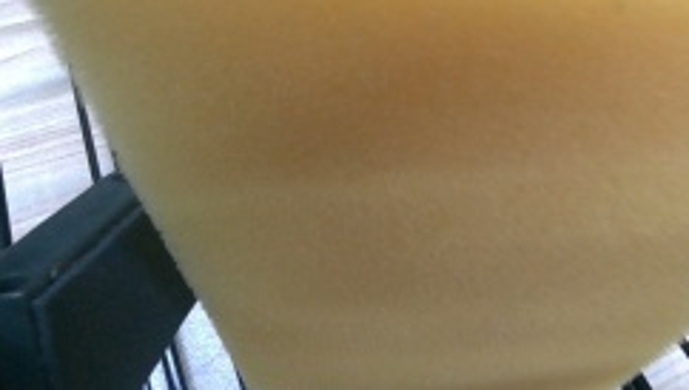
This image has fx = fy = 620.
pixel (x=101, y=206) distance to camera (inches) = 3
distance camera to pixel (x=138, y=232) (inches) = 3
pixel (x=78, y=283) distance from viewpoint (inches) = 3
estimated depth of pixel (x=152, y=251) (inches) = 3
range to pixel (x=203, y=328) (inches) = 7
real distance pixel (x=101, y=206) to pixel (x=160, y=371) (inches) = 4
